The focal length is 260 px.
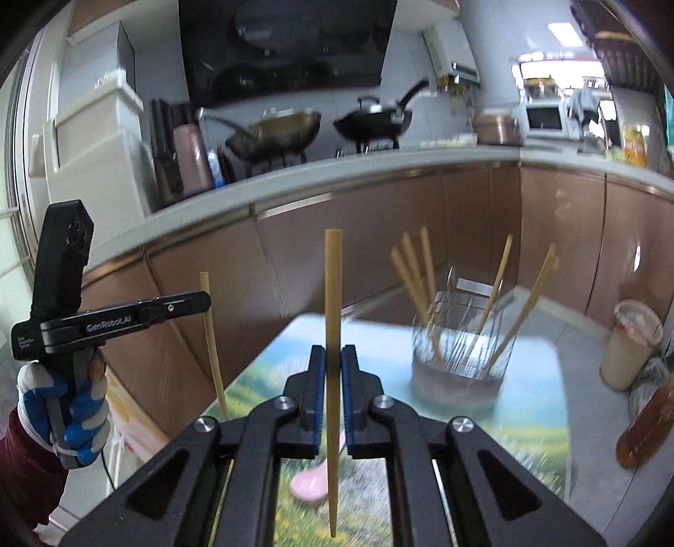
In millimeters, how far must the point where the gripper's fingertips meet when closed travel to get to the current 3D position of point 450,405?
289

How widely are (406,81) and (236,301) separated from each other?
1.45 m

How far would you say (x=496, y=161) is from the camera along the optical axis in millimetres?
800

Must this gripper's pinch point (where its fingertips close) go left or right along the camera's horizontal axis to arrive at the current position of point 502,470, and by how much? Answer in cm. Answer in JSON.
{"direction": "right", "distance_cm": 4.5}

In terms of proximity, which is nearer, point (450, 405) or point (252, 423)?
point (252, 423)

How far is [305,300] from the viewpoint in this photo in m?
0.65

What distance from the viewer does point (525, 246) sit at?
102.6 centimetres

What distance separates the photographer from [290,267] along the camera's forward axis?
23.75 inches

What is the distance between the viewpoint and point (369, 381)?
9.6 centimetres

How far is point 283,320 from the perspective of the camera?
25.26 inches

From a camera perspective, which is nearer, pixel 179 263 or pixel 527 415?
pixel 527 415

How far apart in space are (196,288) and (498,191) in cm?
110.7

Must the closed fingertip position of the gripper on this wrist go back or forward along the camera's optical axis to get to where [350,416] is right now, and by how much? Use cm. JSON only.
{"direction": "back", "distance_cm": 5.2}

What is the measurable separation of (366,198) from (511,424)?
57.5cm

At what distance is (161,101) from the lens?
1.161ft

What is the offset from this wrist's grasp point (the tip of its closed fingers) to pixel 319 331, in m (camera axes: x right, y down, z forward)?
(-0.034, 0.071, 0.448)

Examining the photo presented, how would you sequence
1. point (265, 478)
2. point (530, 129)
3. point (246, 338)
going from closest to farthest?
point (265, 478)
point (246, 338)
point (530, 129)

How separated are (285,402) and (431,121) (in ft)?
5.44

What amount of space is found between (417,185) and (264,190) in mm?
426

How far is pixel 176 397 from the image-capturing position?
1.885 feet

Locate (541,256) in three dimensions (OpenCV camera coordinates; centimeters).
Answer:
(101.0, -13.4, 95.0)

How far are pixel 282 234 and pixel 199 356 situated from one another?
37.0 cm

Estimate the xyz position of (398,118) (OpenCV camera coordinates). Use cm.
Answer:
(22.7, -57.7, 75.1)

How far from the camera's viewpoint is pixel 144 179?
45.6 centimetres

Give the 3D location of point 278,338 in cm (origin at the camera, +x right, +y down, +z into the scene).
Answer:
(-12.6, 12.7, 57.7)

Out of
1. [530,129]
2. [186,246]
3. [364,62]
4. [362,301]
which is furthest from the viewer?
[530,129]

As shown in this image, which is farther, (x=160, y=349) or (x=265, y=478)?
(x=160, y=349)
